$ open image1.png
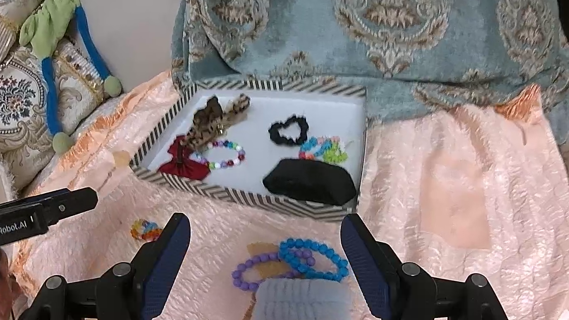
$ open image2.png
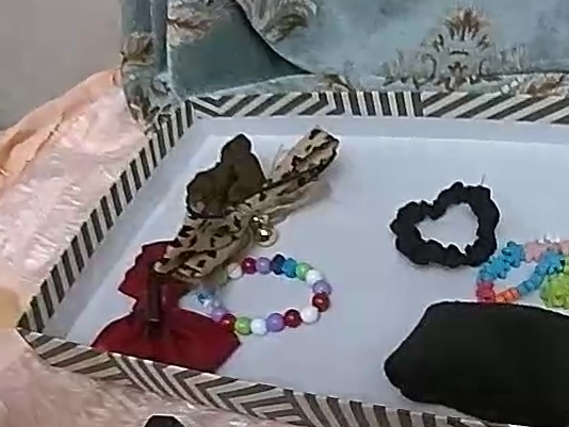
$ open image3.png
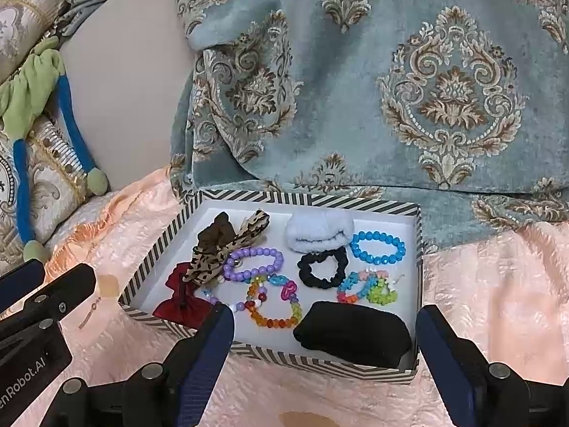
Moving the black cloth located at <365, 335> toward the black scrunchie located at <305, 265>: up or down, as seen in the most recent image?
up
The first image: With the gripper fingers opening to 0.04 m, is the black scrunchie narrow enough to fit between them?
No
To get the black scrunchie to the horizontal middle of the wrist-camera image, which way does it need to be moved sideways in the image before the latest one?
left
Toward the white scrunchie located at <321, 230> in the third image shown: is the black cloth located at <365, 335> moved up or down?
up
